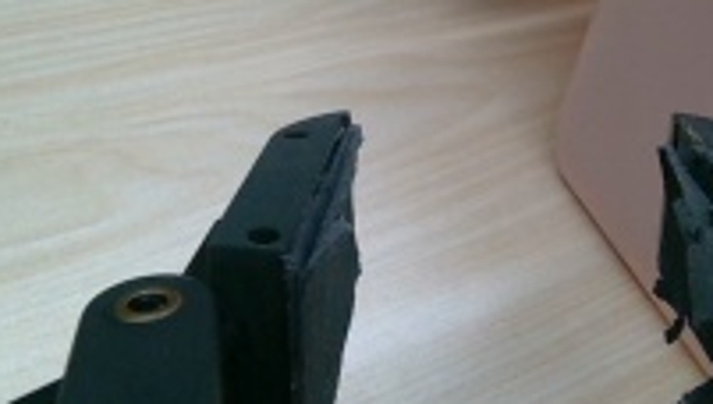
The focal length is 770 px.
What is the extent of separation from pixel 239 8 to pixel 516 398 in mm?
164

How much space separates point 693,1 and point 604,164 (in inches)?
2.34

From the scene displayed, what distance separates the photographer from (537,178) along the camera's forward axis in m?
0.232

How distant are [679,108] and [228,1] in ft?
0.540

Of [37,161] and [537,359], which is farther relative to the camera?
[37,161]

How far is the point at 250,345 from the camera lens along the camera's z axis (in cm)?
7.8

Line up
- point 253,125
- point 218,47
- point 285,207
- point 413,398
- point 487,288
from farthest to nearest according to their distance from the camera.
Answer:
point 218,47 → point 253,125 → point 487,288 → point 413,398 → point 285,207

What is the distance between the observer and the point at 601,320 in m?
0.202

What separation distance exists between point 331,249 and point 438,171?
0.149 meters

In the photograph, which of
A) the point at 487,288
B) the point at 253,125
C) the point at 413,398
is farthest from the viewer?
the point at 253,125

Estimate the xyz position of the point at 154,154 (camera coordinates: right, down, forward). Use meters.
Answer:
(-0.057, -0.014, 0.227)

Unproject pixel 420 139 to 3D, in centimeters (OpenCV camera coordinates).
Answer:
(2.0, -1.9, 23.8)

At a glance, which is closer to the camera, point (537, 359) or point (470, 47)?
point (537, 359)

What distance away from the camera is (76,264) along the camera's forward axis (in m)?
0.203

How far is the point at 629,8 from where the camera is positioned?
0.178 m

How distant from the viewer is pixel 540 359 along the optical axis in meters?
0.194

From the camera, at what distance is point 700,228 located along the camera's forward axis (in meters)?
0.085

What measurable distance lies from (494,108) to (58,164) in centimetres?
13.2

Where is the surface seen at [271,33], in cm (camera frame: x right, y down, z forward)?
(-2.8, -5.8, 26.4)

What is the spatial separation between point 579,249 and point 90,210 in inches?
5.27

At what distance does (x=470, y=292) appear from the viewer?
0.672 feet

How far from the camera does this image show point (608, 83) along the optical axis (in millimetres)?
194
